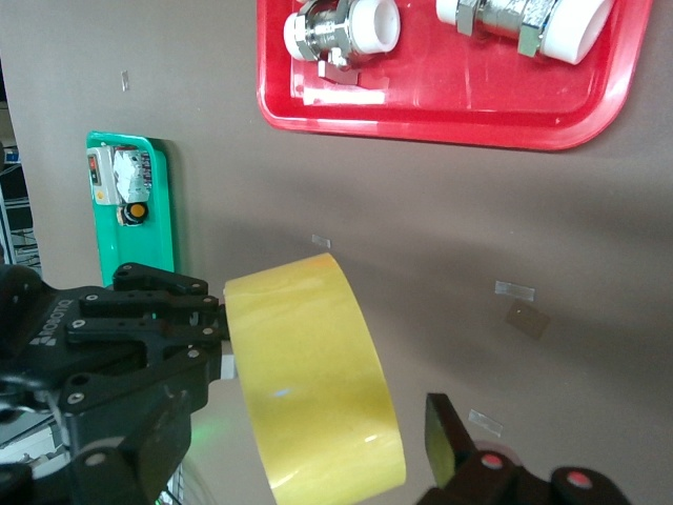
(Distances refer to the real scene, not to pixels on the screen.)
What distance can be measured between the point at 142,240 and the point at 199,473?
0.469 meters

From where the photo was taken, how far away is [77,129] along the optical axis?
834 millimetres

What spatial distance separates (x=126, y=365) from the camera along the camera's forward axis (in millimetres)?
221

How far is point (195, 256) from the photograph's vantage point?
2.079 ft

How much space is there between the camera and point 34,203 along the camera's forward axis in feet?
3.755

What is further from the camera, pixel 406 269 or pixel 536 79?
pixel 406 269

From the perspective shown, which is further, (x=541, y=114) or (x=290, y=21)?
(x=290, y=21)

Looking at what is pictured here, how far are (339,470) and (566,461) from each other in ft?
0.821

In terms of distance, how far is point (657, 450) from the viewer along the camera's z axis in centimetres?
28.6

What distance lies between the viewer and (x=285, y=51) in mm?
419

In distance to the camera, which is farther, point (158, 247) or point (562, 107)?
point (158, 247)

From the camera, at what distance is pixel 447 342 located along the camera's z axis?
1.239 feet

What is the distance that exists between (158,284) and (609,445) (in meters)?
0.351

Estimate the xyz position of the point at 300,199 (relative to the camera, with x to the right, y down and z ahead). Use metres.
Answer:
(-0.044, -0.062, 0.461)

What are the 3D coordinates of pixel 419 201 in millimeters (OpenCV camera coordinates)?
(72, -47, 366)

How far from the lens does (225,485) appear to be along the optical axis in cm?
73.1

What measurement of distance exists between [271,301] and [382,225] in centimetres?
21.0
